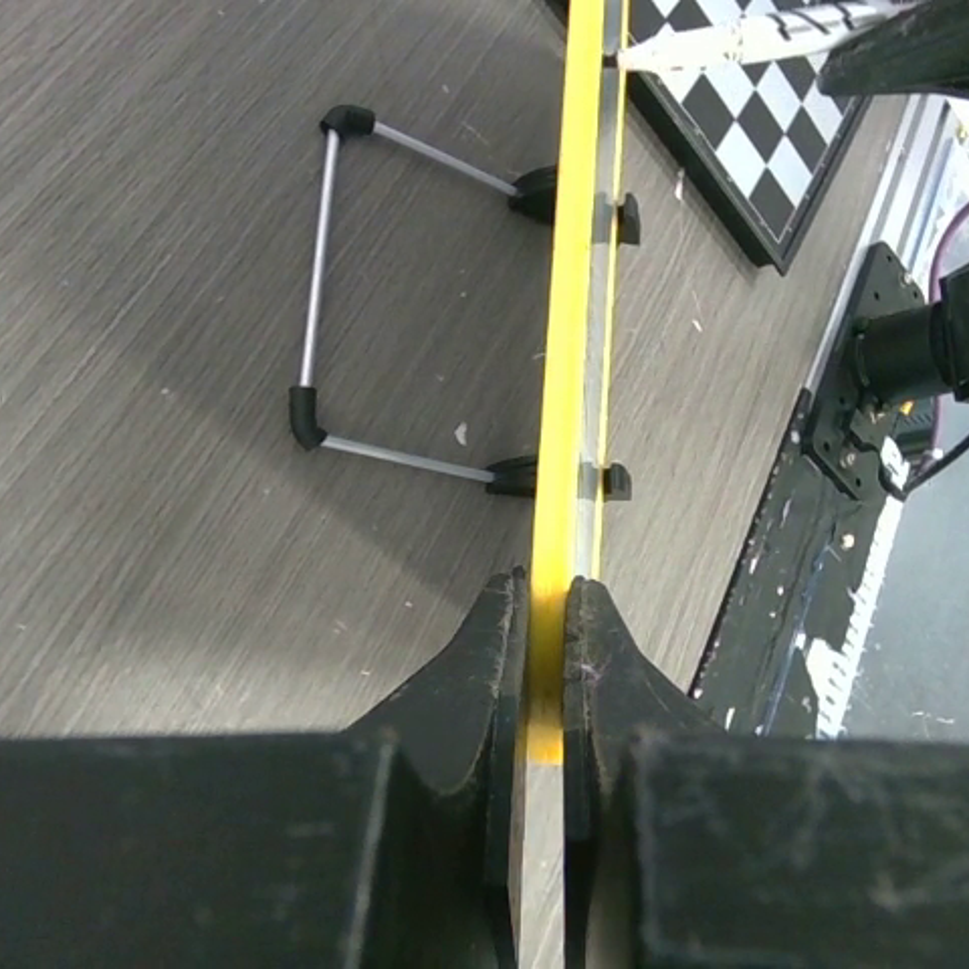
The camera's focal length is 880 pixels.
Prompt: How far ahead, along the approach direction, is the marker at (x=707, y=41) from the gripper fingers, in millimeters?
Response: 129 millimeters

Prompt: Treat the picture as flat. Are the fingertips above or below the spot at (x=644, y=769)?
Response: above

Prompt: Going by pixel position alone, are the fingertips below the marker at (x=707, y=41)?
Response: yes

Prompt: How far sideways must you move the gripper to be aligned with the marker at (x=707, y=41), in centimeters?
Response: right by 3.8 centimeters

